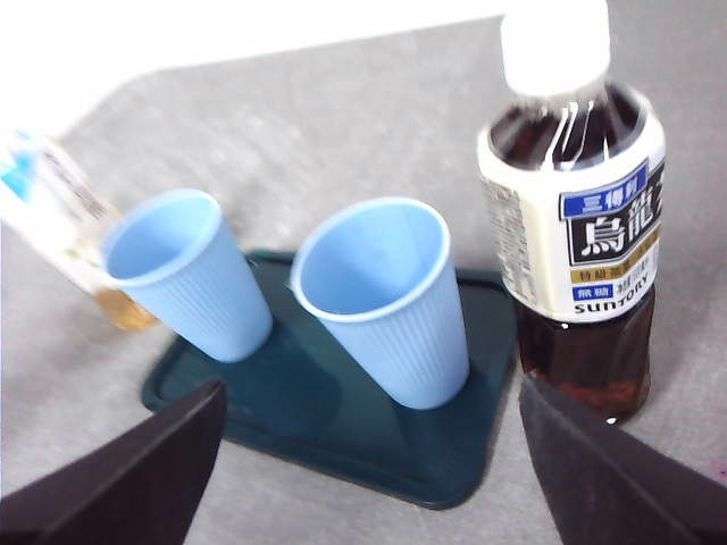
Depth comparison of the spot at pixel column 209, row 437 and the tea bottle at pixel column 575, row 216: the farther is the tea bottle at pixel column 575, row 216.
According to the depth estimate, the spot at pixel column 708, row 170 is 14.4 in from the camera.
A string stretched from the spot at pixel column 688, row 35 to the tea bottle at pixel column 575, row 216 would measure 17.0 in.
